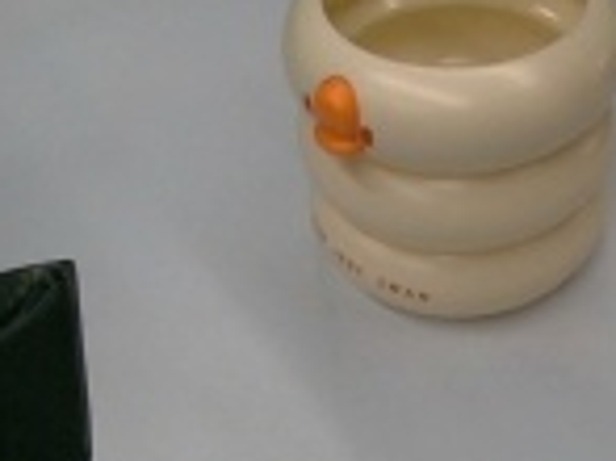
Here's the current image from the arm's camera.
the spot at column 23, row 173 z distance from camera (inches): 15.1
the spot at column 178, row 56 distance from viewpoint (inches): 16.6
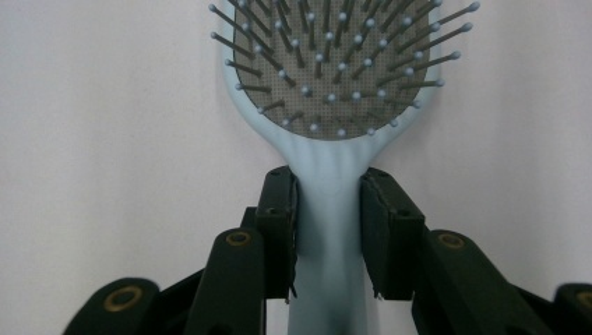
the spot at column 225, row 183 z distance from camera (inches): 4.4
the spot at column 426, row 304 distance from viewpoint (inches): 2.5
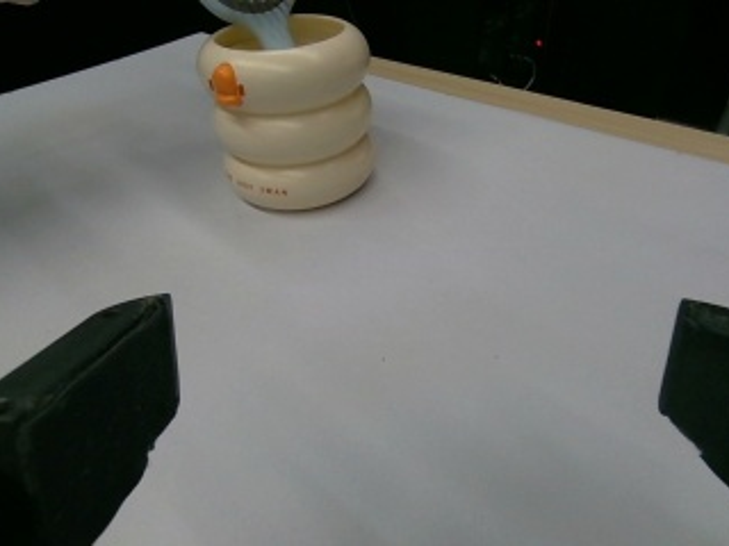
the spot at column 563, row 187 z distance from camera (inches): 12.9
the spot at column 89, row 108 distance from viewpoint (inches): 19.2
